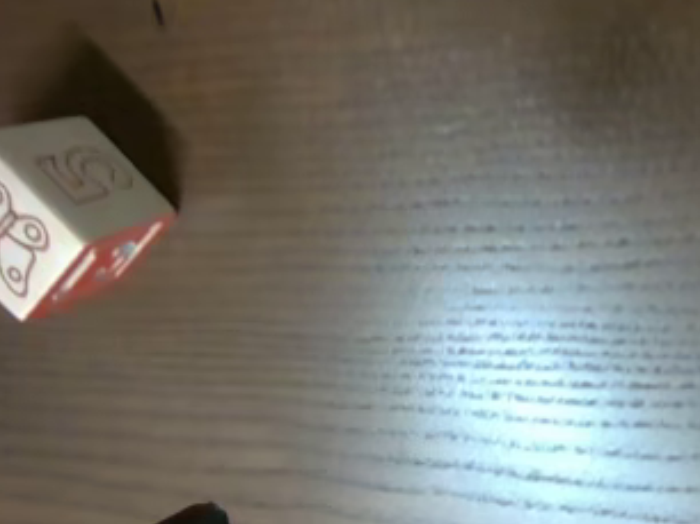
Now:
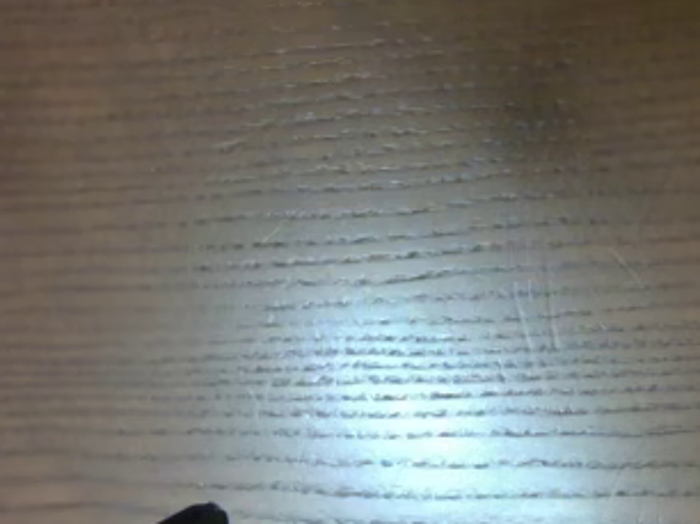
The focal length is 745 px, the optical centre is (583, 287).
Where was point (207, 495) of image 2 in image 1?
[400, 471]
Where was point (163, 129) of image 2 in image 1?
[389, 115]
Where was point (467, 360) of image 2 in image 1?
[670, 351]
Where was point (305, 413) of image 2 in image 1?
[503, 395]
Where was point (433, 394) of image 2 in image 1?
[631, 384]
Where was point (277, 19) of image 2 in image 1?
[505, 6]
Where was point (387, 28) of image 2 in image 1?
[613, 13]
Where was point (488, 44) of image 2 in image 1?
out of view
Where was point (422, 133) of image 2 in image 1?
[640, 120]
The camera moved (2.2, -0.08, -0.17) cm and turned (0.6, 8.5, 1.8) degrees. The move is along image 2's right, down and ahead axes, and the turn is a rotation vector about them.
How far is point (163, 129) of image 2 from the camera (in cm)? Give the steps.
In image 1: (389, 115)
Lens distortion: small
Without the rotation = (389, 115) rotated by (-0.6, -8.5, -1.8) degrees = (260, 123)
Shift in x = 260 − 163 = 97 px
Pixels from centre = 260 − 583 = -323 px
Depth = (focal length × move right − pixels from centre × move ahead) / shift = (745 × 2.2 − (-323) × (-0.17)) / 97 = (1639 − 54.91) / 97 = 1584.09 / 97 = 16.3 cm
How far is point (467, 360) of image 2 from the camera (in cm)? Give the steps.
In image 1: (670, 351)
Lens distortion: small
Without the rotation = (670, 351) rotated by (-0.6, -8.5, -1.8) degrees = (561, 357)
Shift in x = 561 − 467 = 94 px
Pixels from centre = 561 − 583 = -22 px
Depth = (focal length × move right − pixels from centre × move ahead) / shift = (745 × 2.2 − (-22) × (-0.17)) / 94 = (1639 − 3.74) / 94 = 1635.26 / 94 = 17.4 cm
